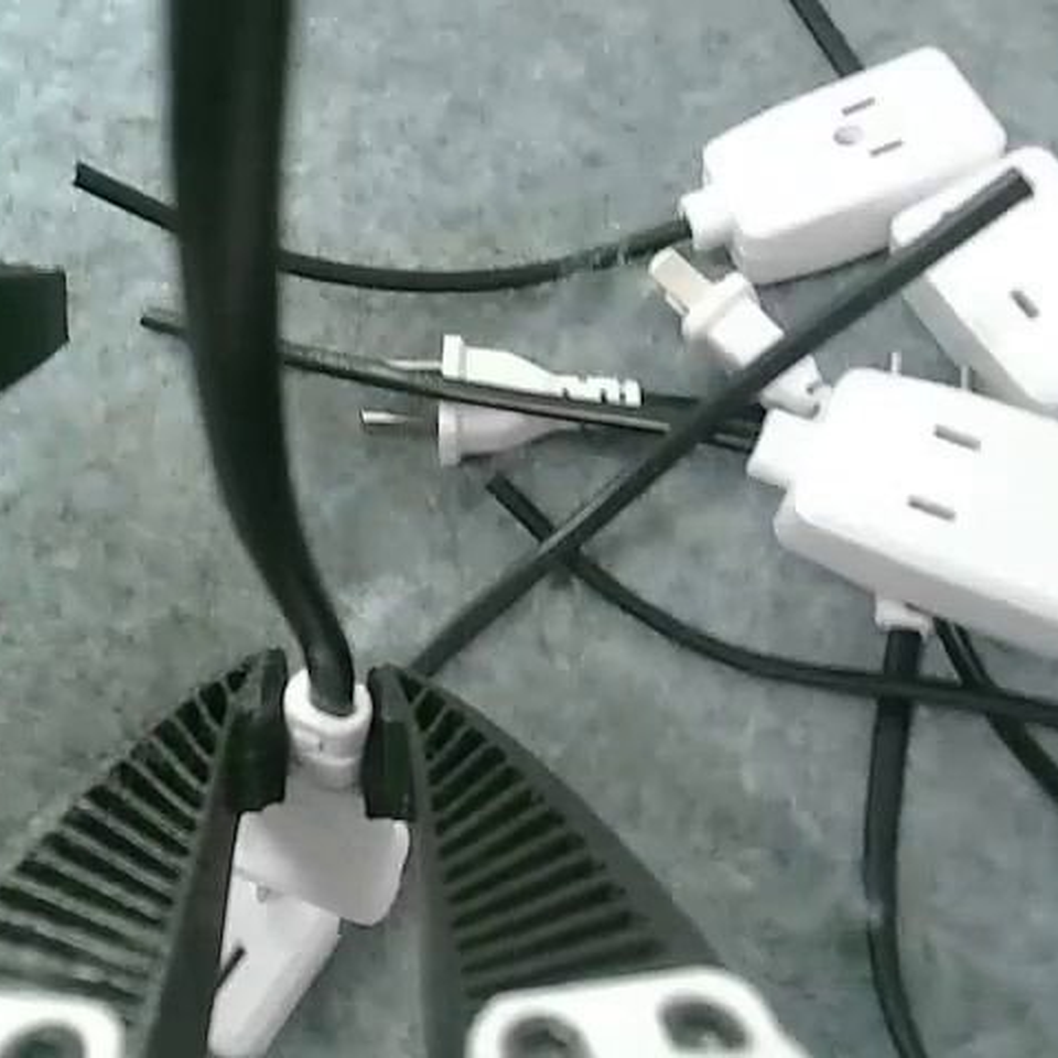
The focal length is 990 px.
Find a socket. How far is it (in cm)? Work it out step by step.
Location: (845, 157)
Endpoints: (811, 94), (876, 250)
Span in pixels = √((876 - 811)² + (250 - 94)²) = 169 px
Actual span ≈ 3.4 cm
Depth = focal length × actual span / span in pixels = 990 × 3.4 / 169 = 19.9 cm
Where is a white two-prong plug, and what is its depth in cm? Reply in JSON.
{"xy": [316, 840], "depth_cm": 12.7}
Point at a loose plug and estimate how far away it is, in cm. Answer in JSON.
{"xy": [516, 419], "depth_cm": 18.7}
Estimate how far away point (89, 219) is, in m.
0.24
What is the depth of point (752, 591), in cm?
18.0
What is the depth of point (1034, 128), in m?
0.22
